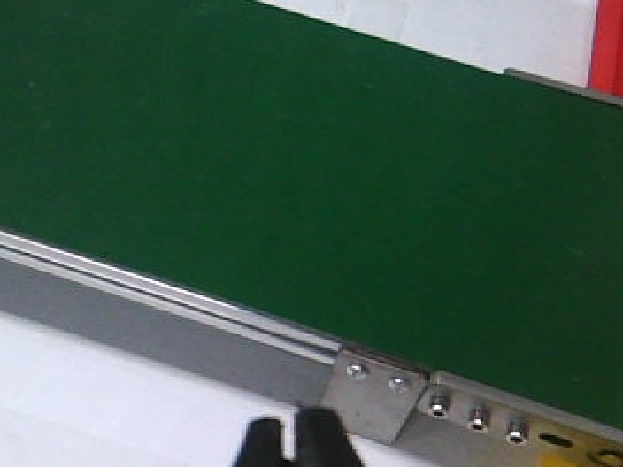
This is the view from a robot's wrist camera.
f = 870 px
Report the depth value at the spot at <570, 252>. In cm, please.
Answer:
34.1 centimeters
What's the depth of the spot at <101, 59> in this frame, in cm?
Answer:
36.3 centimeters
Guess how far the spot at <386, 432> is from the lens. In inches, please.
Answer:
13.9 inches
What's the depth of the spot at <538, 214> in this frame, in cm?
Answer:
34.8 centimeters
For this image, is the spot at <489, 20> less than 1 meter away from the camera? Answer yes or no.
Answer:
Yes
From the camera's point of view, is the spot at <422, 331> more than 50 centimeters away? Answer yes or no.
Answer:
No
